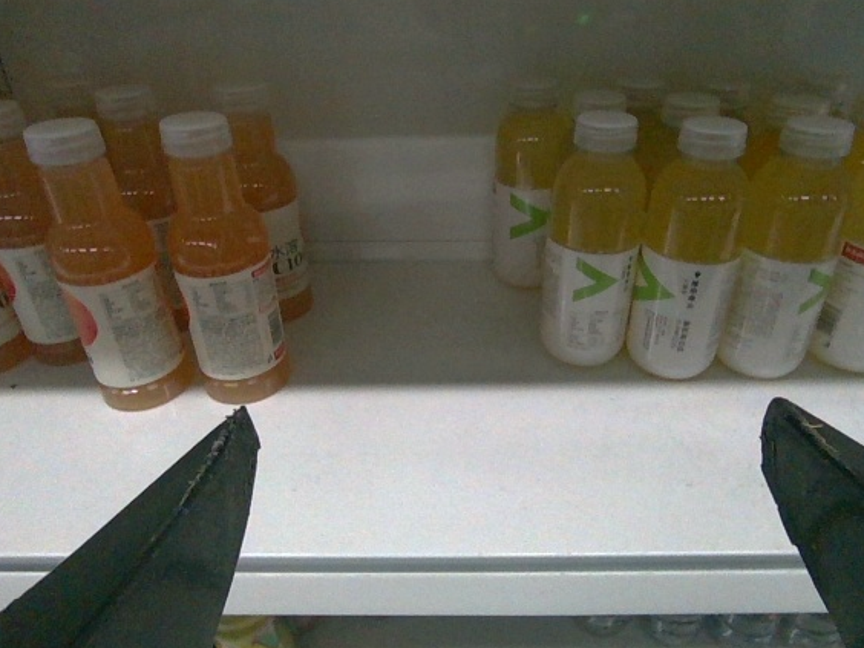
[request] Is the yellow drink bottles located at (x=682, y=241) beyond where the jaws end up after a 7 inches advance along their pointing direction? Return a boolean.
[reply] true
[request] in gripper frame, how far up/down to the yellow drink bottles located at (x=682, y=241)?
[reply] down by 3.9 inches
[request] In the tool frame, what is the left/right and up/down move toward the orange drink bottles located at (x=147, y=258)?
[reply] left by 7.9 inches; down by 4.3 inches
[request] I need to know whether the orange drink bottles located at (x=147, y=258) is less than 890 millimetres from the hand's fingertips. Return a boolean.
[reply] true
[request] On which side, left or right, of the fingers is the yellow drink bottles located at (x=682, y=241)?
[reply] right
